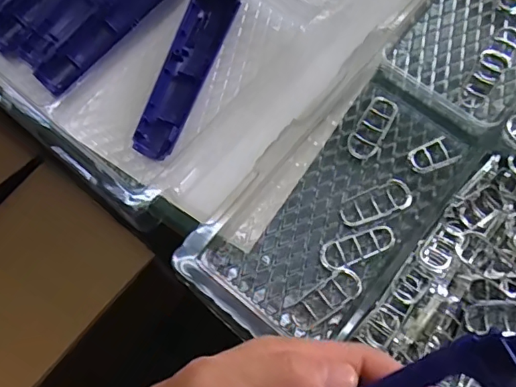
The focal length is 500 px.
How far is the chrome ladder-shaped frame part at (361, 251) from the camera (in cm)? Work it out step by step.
Edge pixels: (319, 260), (394, 237)
True size ≈ 5.5 cm
Size in pixels = √((394 - 319)² + (260 - 237)²) = 78 px
Distance from the camera = focal length × true size / size in pixels = 500 × 5.5 / 78 = 35.3 cm
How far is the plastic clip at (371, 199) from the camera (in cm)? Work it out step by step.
Edge pixels: (341, 221), (409, 188)
True size ≈ 5.4 cm
Size in pixels = √((409 - 341)² + (221 - 188)²) = 76 px
Distance from the camera = focal length × true size / size in pixels = 500 × 5.4 / 76 = 35.5 cm
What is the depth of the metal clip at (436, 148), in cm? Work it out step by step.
Edge pixels: (418, 173), (458, 154)
True size ≈ 3.3 cm
Size in pixels = √((458 - 418)² + (173 - 154)²) = 44 px
Distance from the camera = focal length × true size / size in pixels = 500 × 3.3 / 44 = 37.5 cm
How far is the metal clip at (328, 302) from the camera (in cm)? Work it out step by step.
Edge pixels: (295, 325), (357, 274)
True size ≈ 5.3 cm
Size in pixels = √((357 - 295)² + (325 - 274)²) = 80 px
Distance from the camera = focal length × true size / size in pixels = 500 × 5.3 / 80 = 33.1 cm
